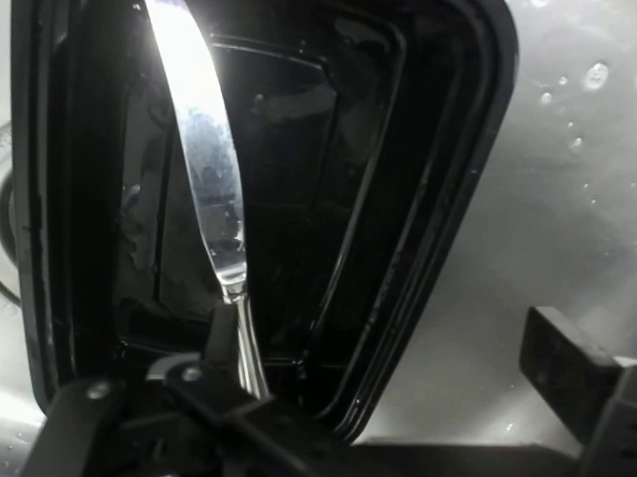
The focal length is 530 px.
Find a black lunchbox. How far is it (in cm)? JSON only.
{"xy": [438, 153], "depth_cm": 18.4}
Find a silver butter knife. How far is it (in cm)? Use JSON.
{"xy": [212, 161], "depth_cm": 19.9}
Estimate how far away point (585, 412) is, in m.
0.13
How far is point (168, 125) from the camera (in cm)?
21.0
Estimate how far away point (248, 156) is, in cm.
22.1
